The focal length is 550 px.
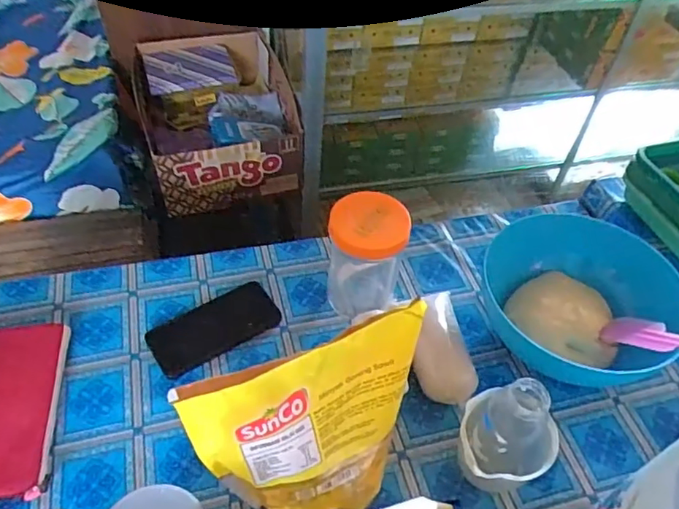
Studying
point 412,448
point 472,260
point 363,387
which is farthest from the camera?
point 472,260

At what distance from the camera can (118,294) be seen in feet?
2.39

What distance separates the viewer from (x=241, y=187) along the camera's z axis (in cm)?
116.1

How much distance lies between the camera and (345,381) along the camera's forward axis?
439mm

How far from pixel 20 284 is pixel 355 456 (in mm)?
513

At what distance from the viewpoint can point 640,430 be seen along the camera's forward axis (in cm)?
66.4

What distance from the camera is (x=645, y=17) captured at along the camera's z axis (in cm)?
119.6

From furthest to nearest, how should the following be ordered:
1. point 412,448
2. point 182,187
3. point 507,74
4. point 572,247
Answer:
point 507,74
point 182,187
point 572,247
point 412,448

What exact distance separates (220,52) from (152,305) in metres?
0.84

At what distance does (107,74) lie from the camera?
1271 mm

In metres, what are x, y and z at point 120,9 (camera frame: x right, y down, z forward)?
(-0.508, -0.569, 1.273)

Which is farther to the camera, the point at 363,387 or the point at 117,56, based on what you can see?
the point at 117,56

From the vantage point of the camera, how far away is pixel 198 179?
3.613 ft

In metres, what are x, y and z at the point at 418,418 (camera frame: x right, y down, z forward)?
(0.094, 0.195, 0.654)

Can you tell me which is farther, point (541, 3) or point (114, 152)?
point (541, 3)

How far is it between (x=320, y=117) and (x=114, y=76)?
522 mm

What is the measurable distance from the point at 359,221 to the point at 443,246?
0.23 metres

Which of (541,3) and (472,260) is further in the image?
(541,3)

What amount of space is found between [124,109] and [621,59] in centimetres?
113.5

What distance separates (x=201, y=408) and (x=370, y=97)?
1179 mm

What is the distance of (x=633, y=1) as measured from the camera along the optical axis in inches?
45.93

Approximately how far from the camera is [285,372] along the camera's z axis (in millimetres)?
395

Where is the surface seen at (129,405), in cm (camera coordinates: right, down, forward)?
(-24.5, 17.6, 63.9)
